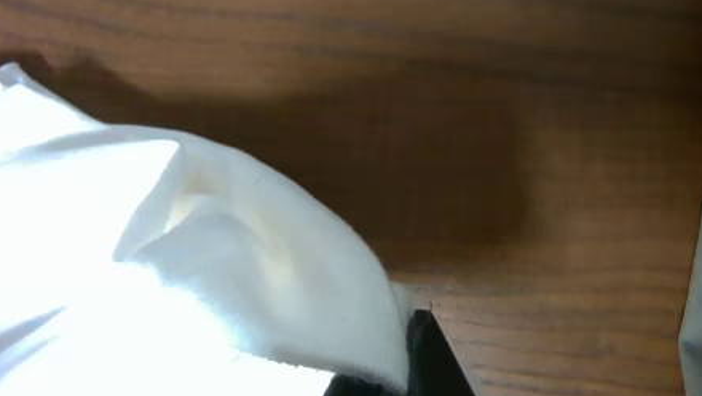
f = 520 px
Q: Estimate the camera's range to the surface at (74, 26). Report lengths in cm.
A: Roughly 22.1 centimetres from the viewpoint.
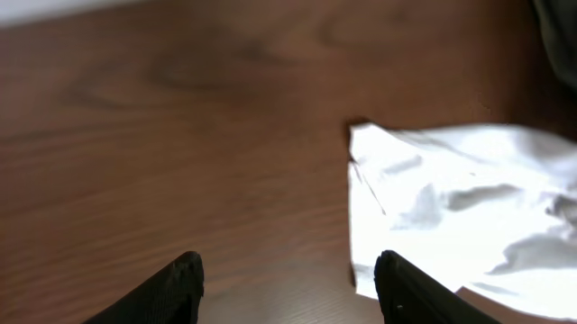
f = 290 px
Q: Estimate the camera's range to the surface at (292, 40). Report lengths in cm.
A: Roughly 35.5 centimetres from the viewpoint.
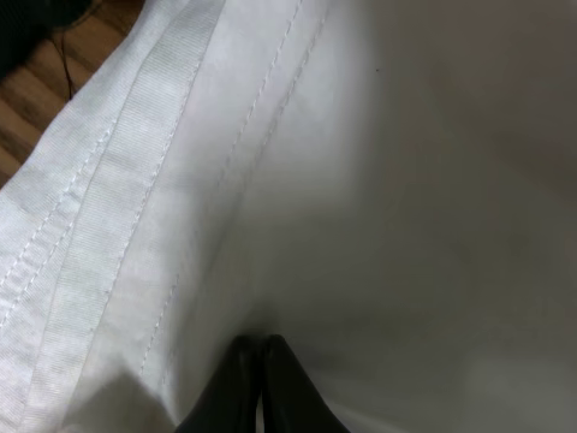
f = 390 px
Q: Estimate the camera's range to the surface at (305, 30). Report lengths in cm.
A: Roughly 9.1 centimetres from the viewpoint.
